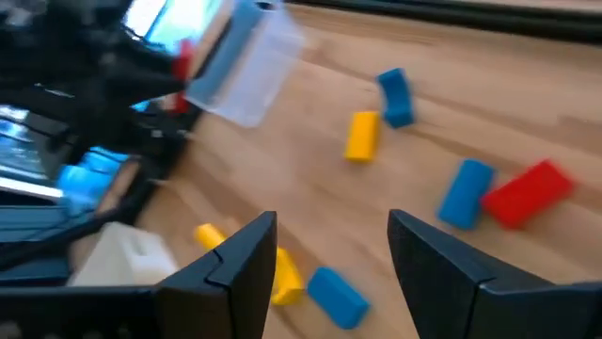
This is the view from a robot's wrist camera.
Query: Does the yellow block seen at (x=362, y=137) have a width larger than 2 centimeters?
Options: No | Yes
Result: Yes
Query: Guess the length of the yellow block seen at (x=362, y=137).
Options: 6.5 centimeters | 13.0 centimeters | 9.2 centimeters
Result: 6.5 centimeters
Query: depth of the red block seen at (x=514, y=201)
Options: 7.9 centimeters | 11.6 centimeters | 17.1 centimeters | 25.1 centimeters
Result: 25.1 centimeters
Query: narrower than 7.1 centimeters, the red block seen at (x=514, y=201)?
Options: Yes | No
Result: Yes
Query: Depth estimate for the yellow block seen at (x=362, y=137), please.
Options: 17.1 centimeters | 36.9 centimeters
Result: 36.9 centimeters
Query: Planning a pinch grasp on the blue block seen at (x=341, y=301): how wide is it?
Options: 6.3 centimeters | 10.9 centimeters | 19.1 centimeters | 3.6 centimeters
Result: 3.6 centimeters
